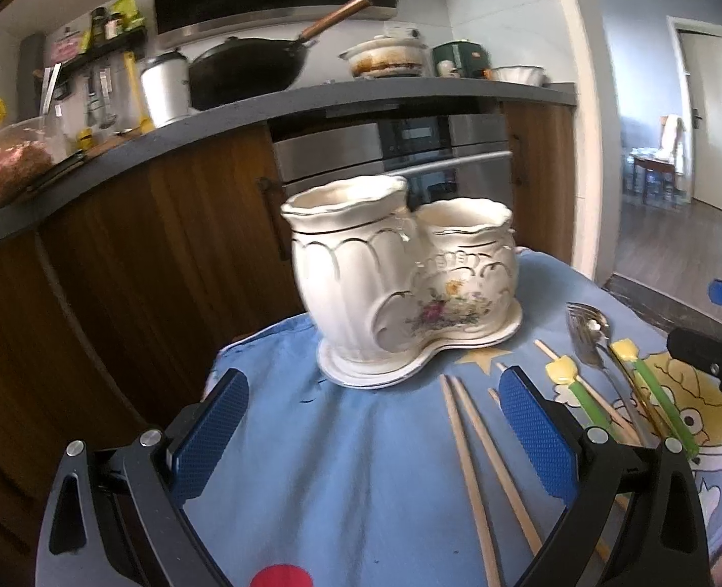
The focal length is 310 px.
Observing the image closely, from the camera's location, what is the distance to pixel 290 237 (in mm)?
540

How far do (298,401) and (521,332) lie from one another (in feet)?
0.683

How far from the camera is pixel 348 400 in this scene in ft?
0.785

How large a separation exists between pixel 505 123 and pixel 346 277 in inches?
29.57

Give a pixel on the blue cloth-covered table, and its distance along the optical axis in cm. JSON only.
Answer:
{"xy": [335, 470], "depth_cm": 18.2}

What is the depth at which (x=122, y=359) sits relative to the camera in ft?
1.540

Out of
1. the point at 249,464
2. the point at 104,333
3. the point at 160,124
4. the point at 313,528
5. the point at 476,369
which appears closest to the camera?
the point at 313,528

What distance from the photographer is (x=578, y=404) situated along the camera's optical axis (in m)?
0.178

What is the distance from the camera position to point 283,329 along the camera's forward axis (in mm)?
327

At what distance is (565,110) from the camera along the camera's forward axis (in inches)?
29.87

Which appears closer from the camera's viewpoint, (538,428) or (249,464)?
(538,428)

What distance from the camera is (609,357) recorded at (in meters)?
0.202

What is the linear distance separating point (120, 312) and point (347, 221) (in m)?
0.515

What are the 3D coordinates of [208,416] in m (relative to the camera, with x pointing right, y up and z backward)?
(-0.046, -0.037, -0.080)

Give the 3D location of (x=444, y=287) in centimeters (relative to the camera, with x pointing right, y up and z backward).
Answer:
(5.8, 0.4, -21.1)

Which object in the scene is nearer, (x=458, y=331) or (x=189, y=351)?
(x=458, y=331)

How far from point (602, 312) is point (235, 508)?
1.200ft

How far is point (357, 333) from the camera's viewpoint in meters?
0.205
